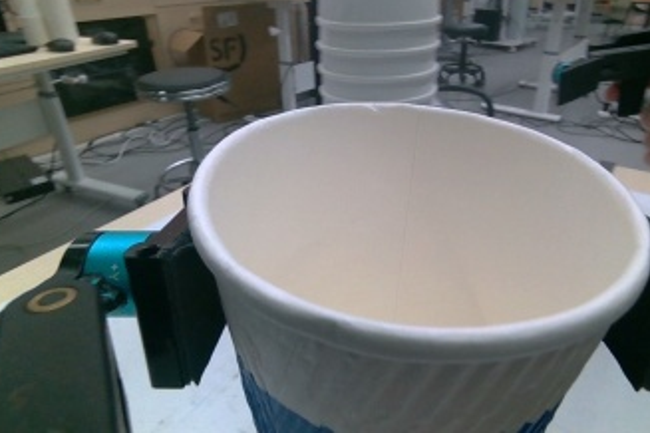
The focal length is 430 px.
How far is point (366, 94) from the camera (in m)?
0.261
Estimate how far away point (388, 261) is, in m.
0.105
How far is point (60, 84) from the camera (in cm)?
220.6
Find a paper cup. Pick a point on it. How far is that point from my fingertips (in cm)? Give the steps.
Where the fingertips would meet: at (399, 218), depth: about 11.2 cm
Paper cup: at (426, 245), depth: about 10.2 cm
Ahead = object depth - fingertip depth = 10.2 - 11.2 = -1.0 cm
Right of the fingertips: about 0.5 cm
Down from the fingertips: about 0.6 cm
Straight-line distance = sqrt(ahead^2 + right^2 + down^2) = sqrt((-1.0)^2 + 0.5^2 + 0.6^2) = 1.3 cm
